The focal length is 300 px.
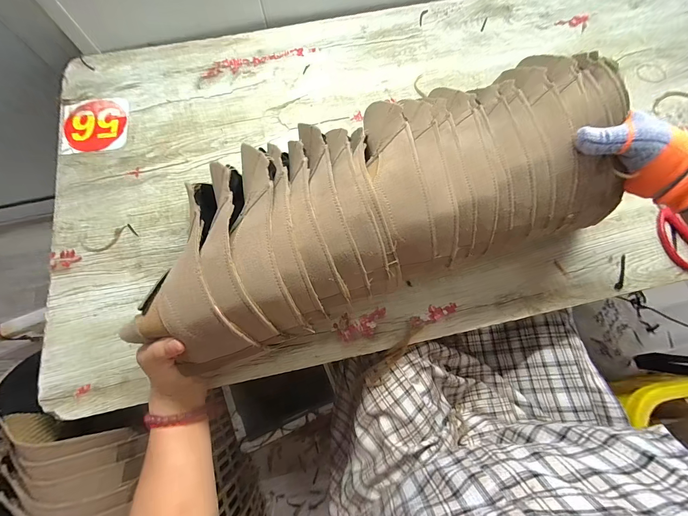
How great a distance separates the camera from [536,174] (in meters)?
0.29

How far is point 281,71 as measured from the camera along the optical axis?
527mm

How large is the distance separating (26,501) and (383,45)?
82.5 centimetres

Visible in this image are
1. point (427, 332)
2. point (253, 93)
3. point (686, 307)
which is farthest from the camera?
point (686, 307)

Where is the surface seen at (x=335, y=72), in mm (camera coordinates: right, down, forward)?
(-14, -329, 523)

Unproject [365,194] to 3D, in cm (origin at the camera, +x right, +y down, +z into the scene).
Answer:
(2.0, -5.8, 27.3)

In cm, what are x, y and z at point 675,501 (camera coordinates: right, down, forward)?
(19.1, 14.1, 17.0)

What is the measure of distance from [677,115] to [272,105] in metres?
0.68

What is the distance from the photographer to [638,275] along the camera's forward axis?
1.354 ft

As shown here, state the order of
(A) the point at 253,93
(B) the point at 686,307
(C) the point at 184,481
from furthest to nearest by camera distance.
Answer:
1. (B) the point at 686,307
2. (A) the point at 253,93
3. (C) the point at 184,481

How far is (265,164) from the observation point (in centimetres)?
31.5

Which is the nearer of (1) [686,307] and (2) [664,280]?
(2) [664,280]

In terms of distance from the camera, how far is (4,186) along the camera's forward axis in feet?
4.57

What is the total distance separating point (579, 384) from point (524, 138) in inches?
13.84

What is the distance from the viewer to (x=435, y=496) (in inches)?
9.12

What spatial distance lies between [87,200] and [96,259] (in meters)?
0.10

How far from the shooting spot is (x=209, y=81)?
0.52 meters

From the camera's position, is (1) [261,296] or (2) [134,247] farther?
(2) [134,247]

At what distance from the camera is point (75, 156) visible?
46.7 centimetres

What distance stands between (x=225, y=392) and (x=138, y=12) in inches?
33.44

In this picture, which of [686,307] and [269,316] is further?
[686,307]

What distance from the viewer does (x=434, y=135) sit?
31.6 centimetres

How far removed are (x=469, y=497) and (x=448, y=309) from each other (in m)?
0.22
